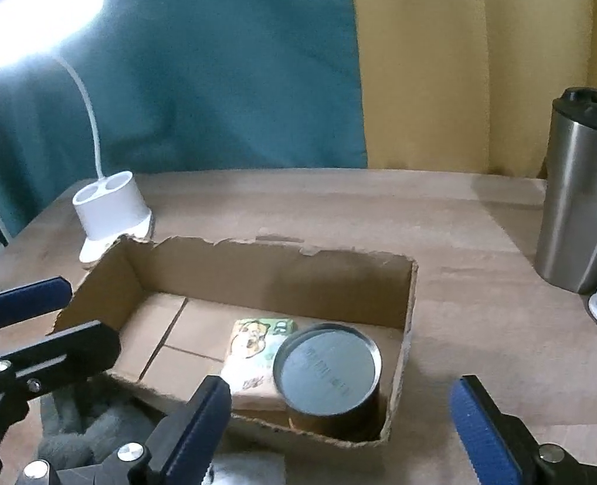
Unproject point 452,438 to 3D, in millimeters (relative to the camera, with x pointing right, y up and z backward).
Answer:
(91, -118, -180)

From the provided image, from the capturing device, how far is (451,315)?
259 millimetres

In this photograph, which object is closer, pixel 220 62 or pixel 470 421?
pixel 470 421

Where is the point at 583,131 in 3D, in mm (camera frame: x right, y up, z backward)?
(187, 82, -180)

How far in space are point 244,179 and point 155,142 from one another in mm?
182

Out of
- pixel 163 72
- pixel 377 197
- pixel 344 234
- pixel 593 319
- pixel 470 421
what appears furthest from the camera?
pixel 163 72

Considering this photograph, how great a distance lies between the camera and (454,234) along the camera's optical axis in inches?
13.36

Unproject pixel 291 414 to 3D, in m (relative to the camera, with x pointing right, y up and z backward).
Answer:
(-0.005, -0.083, -0.160)

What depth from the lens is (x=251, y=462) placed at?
0.555ft

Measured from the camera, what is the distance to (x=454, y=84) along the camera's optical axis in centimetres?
35.9

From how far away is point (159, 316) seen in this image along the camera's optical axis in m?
0.306

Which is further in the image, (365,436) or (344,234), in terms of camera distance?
(344,234)

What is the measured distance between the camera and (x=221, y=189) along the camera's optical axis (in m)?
0.503

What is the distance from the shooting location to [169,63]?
445mm

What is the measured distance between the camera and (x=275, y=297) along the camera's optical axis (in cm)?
27.5

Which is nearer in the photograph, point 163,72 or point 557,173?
point 557,173

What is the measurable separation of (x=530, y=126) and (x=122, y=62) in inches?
22.85

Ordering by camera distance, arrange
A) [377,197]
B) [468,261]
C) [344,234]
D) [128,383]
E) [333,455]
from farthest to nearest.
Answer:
1. [377,197]
2. [344,234]
3. [468,261]
4. [128,383]
5. [333,455]

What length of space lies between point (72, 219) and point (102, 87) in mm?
223

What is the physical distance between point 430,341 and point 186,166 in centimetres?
47.6

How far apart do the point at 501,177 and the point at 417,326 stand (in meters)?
0.283

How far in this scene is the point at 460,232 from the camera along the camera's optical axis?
0.340 meters

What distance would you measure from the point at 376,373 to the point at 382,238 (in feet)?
0.685
